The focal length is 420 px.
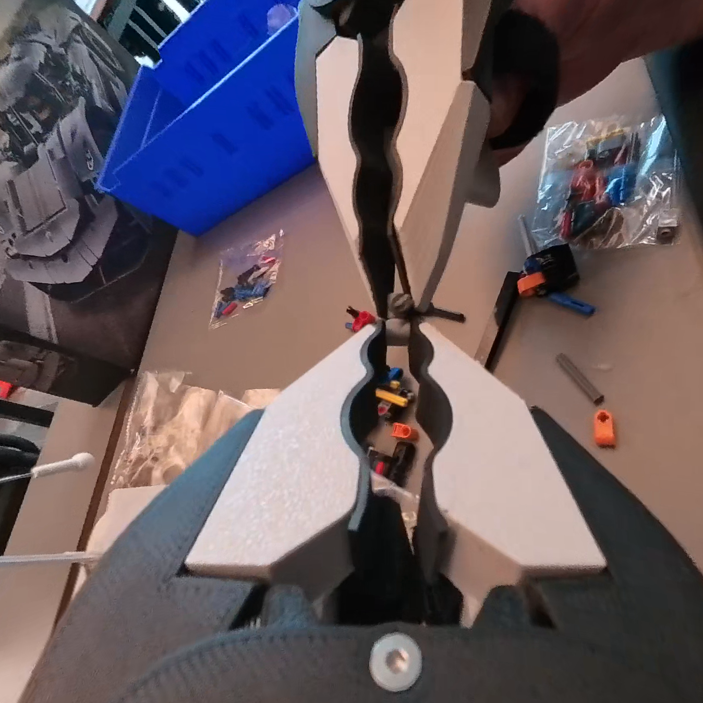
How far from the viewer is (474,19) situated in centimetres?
11.4

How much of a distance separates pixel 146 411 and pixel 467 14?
369 mm

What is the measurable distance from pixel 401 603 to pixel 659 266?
209mm

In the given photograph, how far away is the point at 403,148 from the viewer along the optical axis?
128 mm

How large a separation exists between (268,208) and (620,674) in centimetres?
45.9

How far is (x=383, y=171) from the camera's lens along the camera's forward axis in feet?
0.477

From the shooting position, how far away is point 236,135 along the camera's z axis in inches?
15.80

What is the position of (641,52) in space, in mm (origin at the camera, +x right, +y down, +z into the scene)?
(134, -137, 184)

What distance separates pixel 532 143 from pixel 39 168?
46.1cm

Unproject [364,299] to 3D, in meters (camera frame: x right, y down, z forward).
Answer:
(0.013, -0.038, 0.311)

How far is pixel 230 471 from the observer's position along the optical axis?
0.267 ft

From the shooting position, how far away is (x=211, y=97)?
1.207 ft

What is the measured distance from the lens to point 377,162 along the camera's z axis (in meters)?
0.146

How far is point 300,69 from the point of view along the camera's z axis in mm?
171

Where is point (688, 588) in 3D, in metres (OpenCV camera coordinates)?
(0.049, 0.034, 0.053)

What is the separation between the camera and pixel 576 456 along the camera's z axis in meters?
0.077
